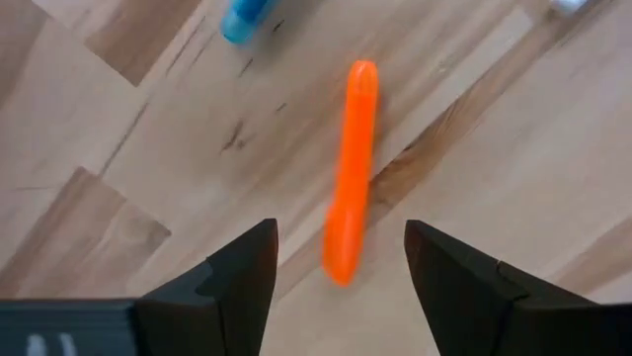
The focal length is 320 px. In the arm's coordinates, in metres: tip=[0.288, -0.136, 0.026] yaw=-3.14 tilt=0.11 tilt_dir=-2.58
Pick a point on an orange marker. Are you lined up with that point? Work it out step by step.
Orange marker: pixel (352, 170)
Going straight down, the gripper lands at: (340, 217)
Gap right in the image ≈ 0.004 m
Gap up in the image ≈ 0.019 m
Image right, in the arm's axes = (cos(yaw), sin(yaw)) = (cos(-3.14), sin(-3.14)) = (-1.000, -0.002)
Image up, in the arm's axes = (-sin(yaw), cos(yaw)) = (0.002, -1.000)
Move = gap right × image right + gap up × image up = 0.004 × (-1.000, -0.002) + 0.019 × (0.002, -1.000) = (-0.004, -0.019) m
New position = tip + move = (0.288, -0.136) + (-0.004, -0.019) = (0.284, -0.155) m
Length of the move = √((-0.004)² + (-0.019)²) = 0.019 m
Lined up (within 0.02 m)? 0.019 < 0.02, so yes
